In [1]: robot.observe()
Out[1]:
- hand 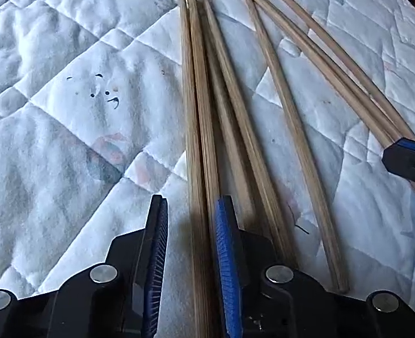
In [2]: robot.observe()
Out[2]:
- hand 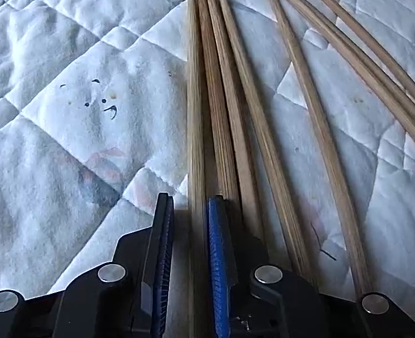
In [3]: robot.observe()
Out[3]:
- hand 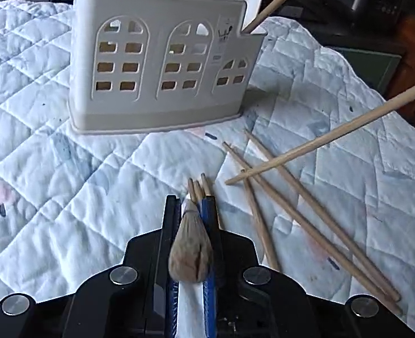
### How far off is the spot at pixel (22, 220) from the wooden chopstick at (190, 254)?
That's roughly 200mm.

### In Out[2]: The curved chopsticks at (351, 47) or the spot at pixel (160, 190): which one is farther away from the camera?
Farther: the curved chopsticks at (351, 47)

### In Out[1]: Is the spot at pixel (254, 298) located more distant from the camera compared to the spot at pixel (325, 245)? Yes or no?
no

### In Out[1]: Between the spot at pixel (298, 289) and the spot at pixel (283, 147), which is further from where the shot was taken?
The spot at pixel (283, 147) is further.

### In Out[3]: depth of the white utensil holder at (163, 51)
Close to 289mm.

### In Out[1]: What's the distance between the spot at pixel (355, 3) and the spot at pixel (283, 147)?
Best guess: 273mm.

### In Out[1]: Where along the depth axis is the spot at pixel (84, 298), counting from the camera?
The depth is 71mm.

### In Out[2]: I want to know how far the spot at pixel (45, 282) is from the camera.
About 105mm from the camera.

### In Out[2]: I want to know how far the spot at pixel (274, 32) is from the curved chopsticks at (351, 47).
I'd say 54mm.

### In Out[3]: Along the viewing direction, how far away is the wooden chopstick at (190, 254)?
It's roughly 90mm from the lens.

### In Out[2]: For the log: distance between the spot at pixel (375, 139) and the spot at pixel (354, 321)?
Close to 125mm.

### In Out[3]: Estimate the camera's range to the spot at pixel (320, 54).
I'd estimate 626mm.

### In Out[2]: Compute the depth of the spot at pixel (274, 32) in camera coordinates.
About 201mm.

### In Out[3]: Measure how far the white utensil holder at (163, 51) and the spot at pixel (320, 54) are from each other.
Best guess: 440mm.

